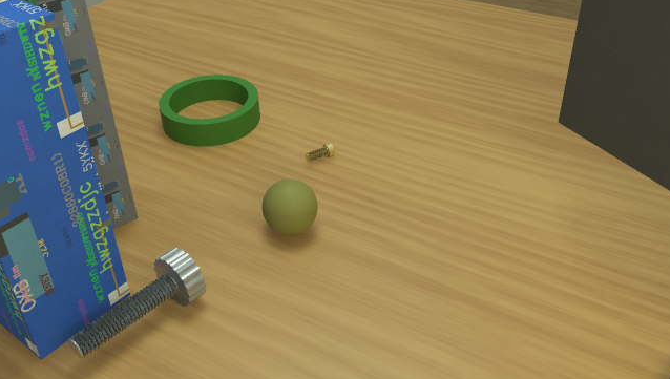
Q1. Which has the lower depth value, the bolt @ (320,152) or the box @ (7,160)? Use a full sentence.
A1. Between the bolt @ (320,152) and the box @ (7,160), the lens is nearest to the box.

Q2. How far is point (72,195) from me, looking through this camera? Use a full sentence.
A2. The depth of point (72,195) is 416 millimeters.

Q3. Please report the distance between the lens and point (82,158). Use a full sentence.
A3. The camera sees point (82,158) at a depth of 411 millimeters.

